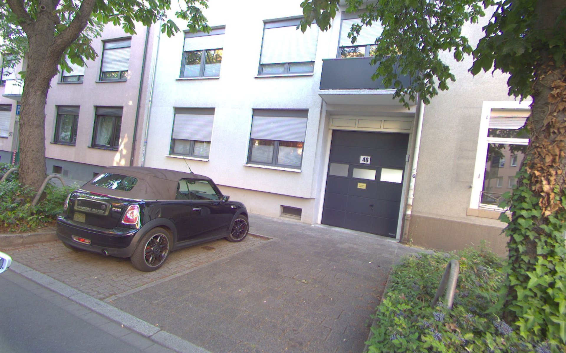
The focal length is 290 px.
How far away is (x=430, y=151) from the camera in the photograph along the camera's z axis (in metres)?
7.79

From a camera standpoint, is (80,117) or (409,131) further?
(80,117)

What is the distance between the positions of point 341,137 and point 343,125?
0.39 meters

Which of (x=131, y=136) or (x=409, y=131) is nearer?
(x=409, y=131)

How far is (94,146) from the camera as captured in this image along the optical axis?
13.8m

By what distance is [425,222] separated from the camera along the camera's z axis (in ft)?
25.3

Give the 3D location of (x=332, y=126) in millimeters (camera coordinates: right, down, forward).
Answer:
(1553, -1820, 9438)

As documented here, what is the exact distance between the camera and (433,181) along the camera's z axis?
7.73 meters

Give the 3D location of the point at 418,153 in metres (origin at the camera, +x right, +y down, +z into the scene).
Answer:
(3.60, -0.80, 7.81)

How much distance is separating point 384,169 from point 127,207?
23.8ft

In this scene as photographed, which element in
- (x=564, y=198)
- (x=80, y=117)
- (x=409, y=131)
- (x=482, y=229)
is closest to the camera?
(x=564, y=198)

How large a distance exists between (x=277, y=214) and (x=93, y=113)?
10680mm

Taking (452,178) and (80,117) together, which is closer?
(452,178)

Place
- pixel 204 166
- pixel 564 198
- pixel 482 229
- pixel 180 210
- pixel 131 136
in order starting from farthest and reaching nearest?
pixel 131 136 > pixel 204 166 > pixel 482 229 > pixel 180 210 > pixel 564 198

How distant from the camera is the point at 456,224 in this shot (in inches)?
292

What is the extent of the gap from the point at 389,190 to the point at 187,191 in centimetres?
615

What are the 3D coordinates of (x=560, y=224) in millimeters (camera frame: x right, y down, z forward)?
(2003, 283, 2111)

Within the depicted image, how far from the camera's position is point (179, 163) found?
1136 centimetres

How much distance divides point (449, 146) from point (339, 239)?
3.70 metres

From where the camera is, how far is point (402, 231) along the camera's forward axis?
312 inches

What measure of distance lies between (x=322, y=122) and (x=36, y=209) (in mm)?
7193

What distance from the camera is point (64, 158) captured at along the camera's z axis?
14.6 metres

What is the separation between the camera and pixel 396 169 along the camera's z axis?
8.72 m
